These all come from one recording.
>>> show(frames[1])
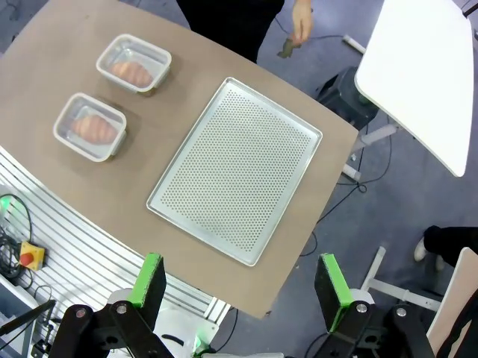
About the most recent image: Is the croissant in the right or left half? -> left
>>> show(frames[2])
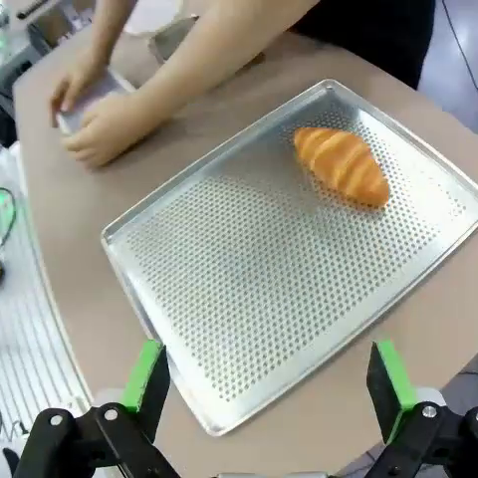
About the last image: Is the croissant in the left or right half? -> right
